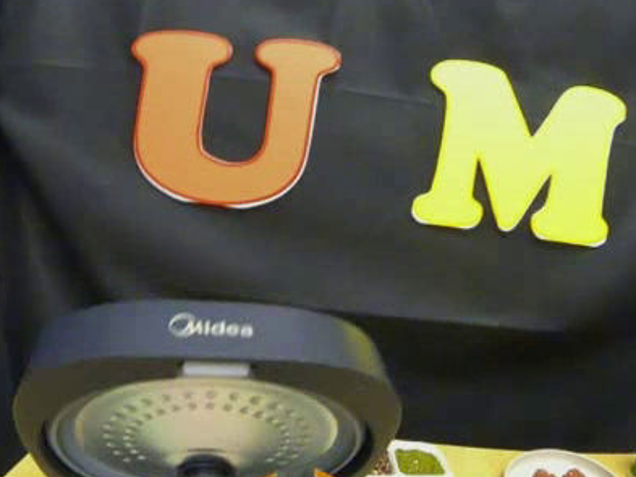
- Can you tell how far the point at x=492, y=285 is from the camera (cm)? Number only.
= 76.8
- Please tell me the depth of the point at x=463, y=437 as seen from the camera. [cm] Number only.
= 81.1
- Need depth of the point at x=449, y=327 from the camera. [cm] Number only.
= 77.0
